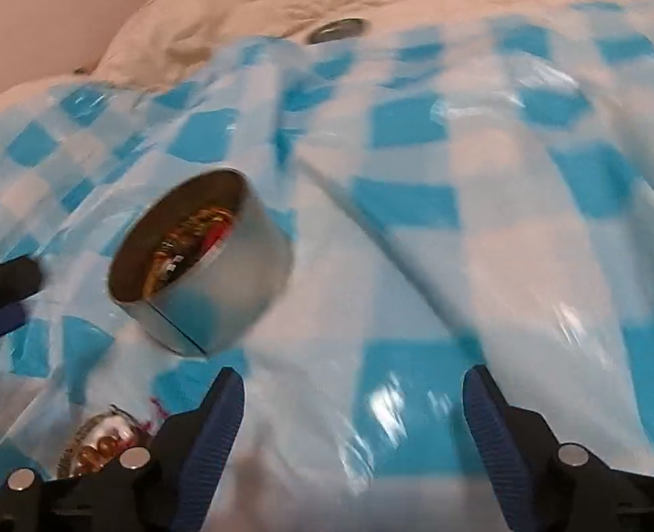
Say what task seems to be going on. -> Possibly putting trinkets into a container
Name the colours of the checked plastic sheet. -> Blue and white
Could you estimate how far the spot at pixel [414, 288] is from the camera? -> Estimated at 181 mm.
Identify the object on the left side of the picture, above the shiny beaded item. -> An open, silvery round container
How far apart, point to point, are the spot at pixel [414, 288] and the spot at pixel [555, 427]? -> My estimate is 87 mm.
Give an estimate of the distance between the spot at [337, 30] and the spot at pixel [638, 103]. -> Approximately 555 mm.
